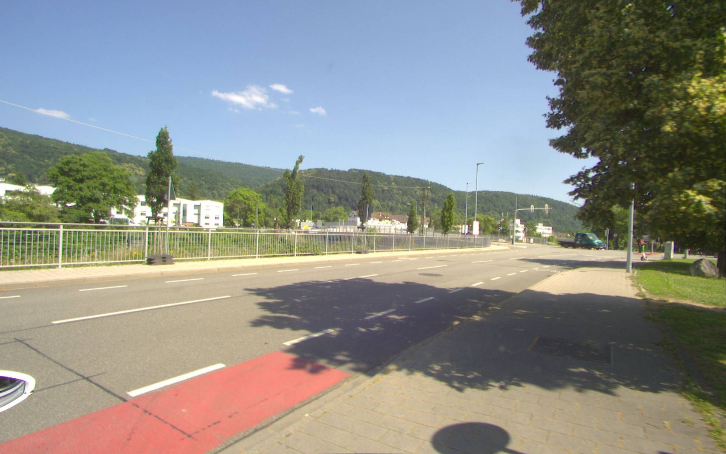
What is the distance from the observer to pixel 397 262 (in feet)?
61.6

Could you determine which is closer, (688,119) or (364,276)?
(688,119)

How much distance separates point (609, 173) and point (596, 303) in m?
4.56

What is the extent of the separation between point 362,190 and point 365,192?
24 centimetres

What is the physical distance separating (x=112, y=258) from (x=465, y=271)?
13.1 metres

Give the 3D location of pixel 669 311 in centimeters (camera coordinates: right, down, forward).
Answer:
(593, 144, 719)

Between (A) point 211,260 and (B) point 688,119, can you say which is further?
(A) point 211,260

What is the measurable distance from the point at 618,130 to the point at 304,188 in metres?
18.8

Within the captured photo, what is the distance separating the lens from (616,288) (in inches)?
422

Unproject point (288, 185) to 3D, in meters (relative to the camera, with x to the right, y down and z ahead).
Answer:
(-4.20, -2.57, 20.73)

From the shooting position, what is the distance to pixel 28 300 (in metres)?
6.79

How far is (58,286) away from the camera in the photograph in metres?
8.37

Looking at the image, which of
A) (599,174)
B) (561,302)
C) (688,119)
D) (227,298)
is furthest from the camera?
(561,302)

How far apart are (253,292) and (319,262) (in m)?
8.93

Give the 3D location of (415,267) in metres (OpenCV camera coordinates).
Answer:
(2.23, 1.38, 15.95)

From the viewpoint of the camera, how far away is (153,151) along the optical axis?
1501cm

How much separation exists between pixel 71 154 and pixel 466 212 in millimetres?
78143

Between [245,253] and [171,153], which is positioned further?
[245,253]

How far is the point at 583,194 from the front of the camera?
442 cm

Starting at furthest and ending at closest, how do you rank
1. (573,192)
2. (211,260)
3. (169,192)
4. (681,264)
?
(681,264) → (211,260) → (169,192) → (573,192)

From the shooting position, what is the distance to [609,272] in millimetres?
16020

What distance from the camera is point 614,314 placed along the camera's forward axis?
7018 millimetres

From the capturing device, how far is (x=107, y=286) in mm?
8655
